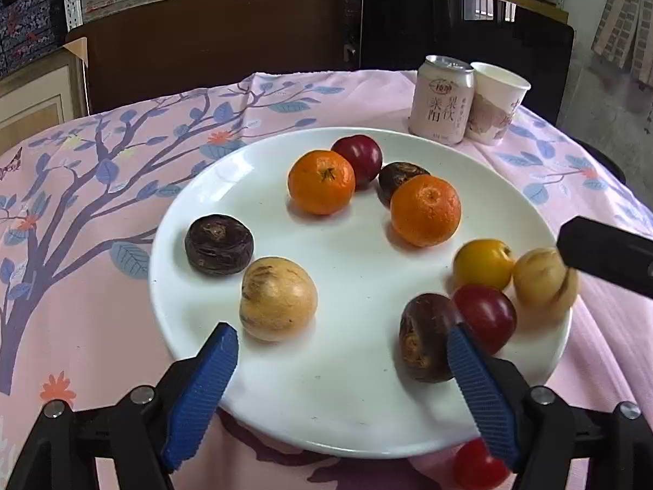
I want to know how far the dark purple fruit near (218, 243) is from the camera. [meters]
0.183m
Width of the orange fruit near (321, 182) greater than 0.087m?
no
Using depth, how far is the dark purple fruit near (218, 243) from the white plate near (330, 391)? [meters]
0.102m
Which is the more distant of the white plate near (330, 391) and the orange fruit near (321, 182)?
the orange fruit
